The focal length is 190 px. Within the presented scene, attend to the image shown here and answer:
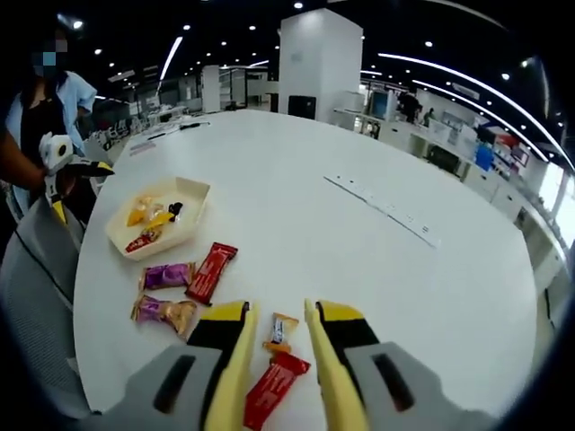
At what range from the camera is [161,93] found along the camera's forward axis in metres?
4.15

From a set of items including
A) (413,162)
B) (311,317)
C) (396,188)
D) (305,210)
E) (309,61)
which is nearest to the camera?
(311,317)

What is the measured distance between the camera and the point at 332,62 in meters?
2.04

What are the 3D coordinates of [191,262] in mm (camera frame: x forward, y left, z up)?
(216, 117, -55)

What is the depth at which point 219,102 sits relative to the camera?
525.0 centimetres

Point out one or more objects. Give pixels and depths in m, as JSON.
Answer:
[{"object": "long white strip", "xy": [382, 208], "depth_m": 0.339}, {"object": "tray", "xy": [193, 208], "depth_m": 0.312}, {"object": "small orange-and-white candy", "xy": [281, 330], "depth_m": 0.160}, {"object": "red bar", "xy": [211, 272], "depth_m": 0.204}, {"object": "red packet", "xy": [274, 382], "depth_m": 0.115}]

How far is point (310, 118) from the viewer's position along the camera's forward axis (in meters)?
2.53

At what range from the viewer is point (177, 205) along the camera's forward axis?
1.000 feet

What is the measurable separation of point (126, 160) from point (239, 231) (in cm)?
76.9

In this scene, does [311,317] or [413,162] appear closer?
[311,317]

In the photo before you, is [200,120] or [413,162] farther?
[200,120]

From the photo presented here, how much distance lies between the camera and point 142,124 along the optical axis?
3.98m

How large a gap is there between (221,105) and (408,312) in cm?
715.6

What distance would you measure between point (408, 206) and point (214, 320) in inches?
16.45

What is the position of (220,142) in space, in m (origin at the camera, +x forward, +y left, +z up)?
(0.664, 0.247, 0.303)

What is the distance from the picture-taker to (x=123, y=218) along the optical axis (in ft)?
0.88

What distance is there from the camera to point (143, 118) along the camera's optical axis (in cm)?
401.5

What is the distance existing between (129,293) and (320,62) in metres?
3.10
